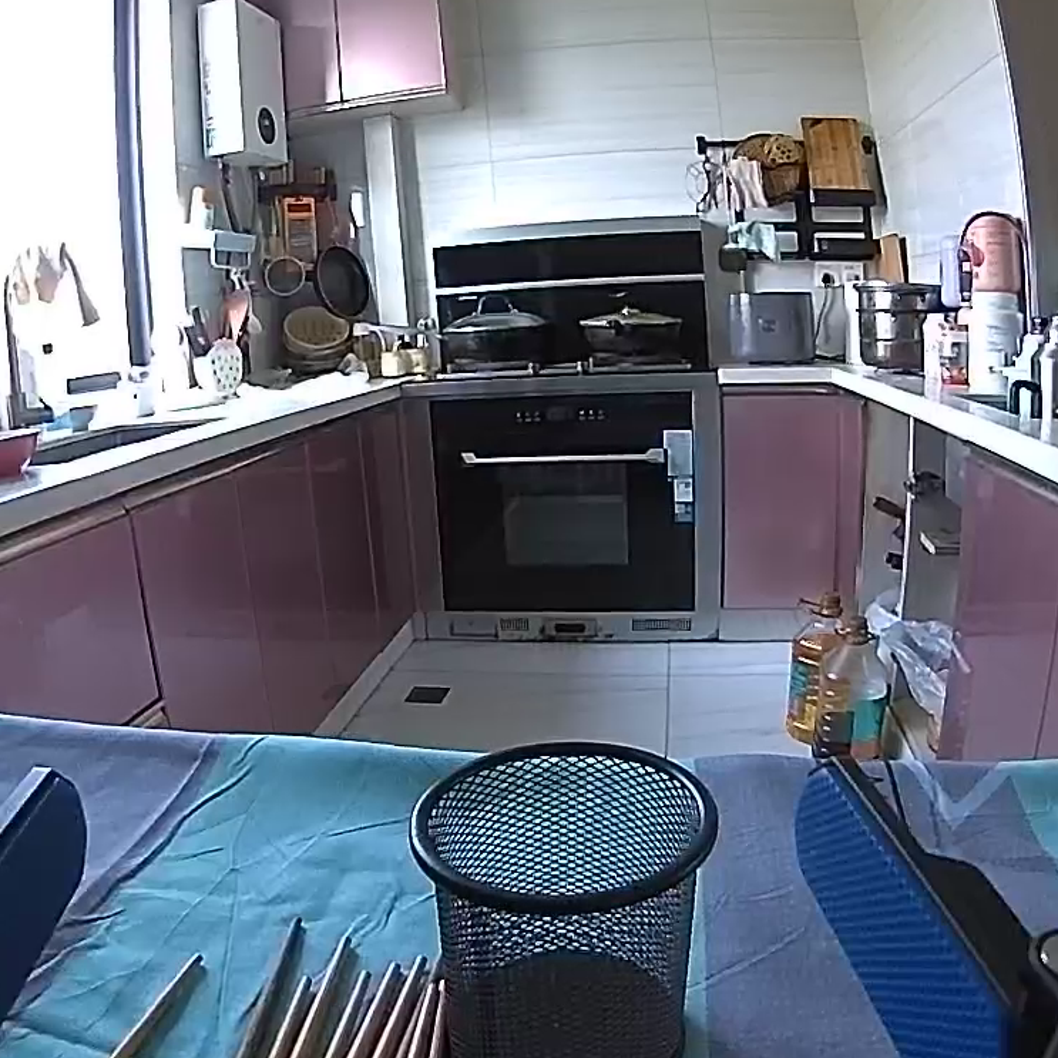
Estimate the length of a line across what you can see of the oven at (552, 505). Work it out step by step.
Actual size ≈ 79.8 cm
Endpoints: (437, 505), (718, 505)
Size in pixels = 718 - 437 = 281 px
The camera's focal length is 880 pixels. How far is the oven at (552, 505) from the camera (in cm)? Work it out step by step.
Depth = focal length · actual size / size in pixels = 880 · 79.8 / 281 = 249.9 cm
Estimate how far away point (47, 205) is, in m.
1.928
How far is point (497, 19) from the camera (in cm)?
261.9
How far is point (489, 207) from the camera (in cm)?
280.3
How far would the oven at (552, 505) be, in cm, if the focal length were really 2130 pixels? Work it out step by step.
Depth = focal length · actual size / size in pixels = 2130 · 79.8 / 281 = 604.9 cm
